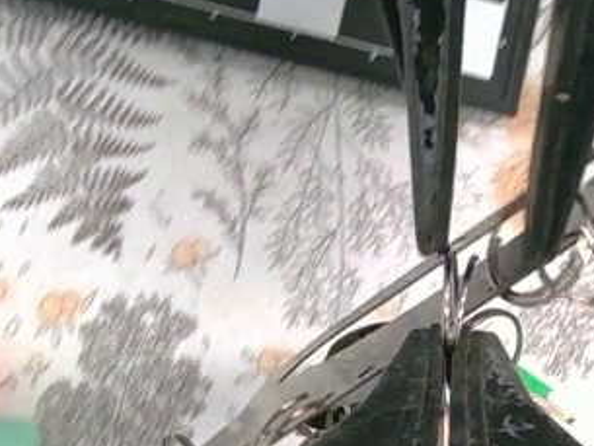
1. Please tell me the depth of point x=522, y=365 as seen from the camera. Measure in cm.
The camera is 37.9 centimetres from point x=522, y=365.
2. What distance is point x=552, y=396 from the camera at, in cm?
That's 37.6 centimetres.
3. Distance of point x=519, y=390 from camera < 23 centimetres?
Yes.
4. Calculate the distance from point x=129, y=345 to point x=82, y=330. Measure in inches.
It comes to 0.8 inches.
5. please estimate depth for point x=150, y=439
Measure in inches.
The camera is 15.1 inches from point x=150, y=439.
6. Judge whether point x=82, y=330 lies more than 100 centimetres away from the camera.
No.
